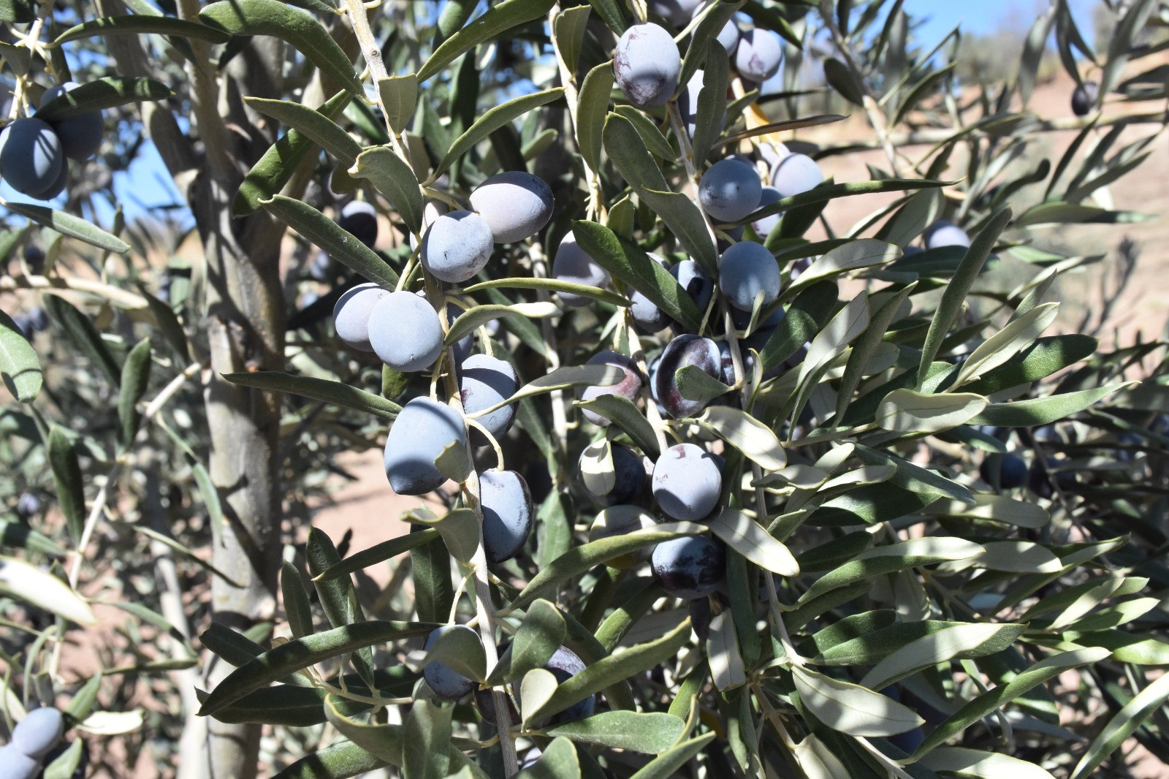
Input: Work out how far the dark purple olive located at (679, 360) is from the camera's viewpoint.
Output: 34 cm
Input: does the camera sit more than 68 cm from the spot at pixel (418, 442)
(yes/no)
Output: No
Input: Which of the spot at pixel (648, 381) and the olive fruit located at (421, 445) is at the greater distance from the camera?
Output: The spot at pixel (648, 381)
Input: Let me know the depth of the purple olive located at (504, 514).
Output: 31 cm
